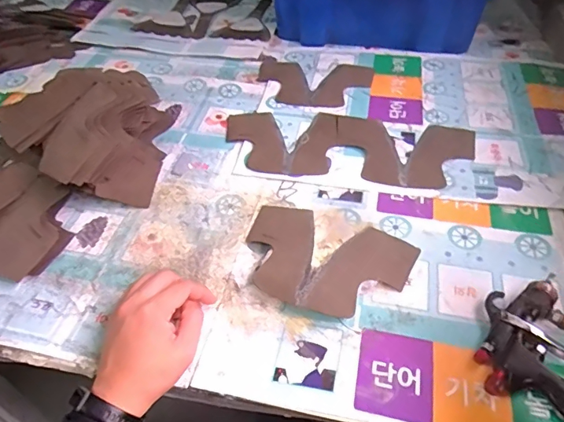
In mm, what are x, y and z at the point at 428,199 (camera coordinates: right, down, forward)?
(192, -15, 599)

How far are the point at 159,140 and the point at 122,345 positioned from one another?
37.6 cm

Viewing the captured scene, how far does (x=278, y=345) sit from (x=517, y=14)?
0.933 meters

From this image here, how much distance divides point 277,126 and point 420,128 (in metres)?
0.220

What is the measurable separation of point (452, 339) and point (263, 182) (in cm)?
31.1

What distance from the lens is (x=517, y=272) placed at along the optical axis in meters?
0.515

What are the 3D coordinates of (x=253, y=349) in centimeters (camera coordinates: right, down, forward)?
(-2.8, 13.9, 45.8)

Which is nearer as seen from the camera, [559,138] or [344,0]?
[559,138]

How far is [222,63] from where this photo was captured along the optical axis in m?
0.881

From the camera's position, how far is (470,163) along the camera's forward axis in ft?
2.095

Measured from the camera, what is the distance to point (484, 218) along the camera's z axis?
572 mm

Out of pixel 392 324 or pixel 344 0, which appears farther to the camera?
pixel 344 0

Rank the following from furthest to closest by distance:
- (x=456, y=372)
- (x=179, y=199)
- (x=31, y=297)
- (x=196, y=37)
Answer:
(x=196, y=37) → (x=179, y=199) → (x=31, y=297) → (x=456, y=372)

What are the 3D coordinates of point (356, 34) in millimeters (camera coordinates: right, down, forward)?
(145, -342, 888)

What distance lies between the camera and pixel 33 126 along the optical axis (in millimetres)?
641

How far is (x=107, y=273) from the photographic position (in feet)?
1.754

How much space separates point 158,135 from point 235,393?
43.0cm

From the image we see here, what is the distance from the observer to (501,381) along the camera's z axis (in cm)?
41.7

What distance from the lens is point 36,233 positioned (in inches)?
21.57

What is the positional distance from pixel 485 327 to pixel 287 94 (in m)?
0.487

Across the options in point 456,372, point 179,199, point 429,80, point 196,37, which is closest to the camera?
point 456,372

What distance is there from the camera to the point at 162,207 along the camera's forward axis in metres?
0.605

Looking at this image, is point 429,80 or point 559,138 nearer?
point 559,138
